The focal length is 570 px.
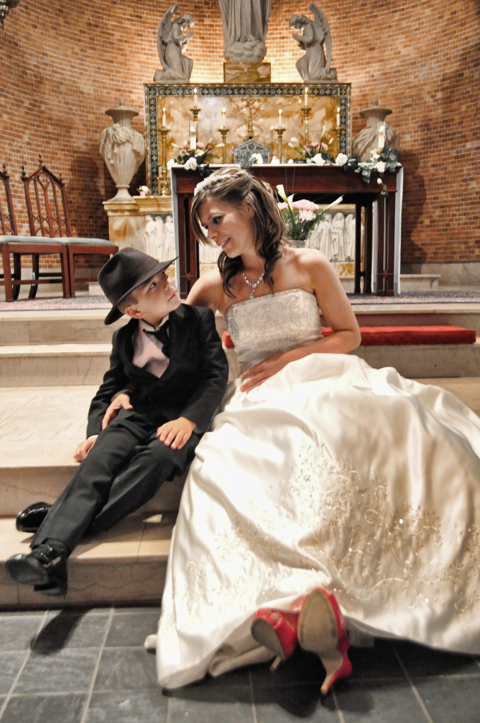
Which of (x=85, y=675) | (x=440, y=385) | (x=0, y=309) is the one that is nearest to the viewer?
(x=85, y=675)

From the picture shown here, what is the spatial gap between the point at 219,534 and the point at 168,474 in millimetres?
436

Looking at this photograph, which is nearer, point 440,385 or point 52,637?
point 52,637

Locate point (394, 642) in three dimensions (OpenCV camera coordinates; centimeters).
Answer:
(45, 81, 166)

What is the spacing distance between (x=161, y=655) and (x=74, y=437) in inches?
51.3

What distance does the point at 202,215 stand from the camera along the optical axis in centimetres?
214

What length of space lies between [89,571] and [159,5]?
969 cm

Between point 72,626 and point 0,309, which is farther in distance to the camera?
point 0,309

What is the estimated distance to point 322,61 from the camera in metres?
8.35

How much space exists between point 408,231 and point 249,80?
10.8ft

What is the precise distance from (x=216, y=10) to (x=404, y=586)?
10215 millimetres

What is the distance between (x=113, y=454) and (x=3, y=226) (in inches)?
197

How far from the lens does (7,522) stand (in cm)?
224

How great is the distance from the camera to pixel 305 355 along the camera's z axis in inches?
89.2

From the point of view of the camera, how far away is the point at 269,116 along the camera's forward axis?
806 cm

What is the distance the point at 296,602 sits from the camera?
1465mm

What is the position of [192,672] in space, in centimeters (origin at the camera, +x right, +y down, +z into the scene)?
(-12, 80, 147)

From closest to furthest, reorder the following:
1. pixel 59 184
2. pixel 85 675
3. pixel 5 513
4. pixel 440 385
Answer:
pixel 85 675 → pixel 5 513 → pixel 440 385 → pixel 59 184

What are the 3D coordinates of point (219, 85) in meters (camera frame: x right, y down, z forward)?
(-0.29, -3.86, 8.00)

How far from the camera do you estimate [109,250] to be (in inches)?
264

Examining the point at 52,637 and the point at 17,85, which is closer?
the point at 52,637

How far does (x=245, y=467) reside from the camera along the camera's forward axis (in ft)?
5.72

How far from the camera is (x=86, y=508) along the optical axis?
6.10 feet
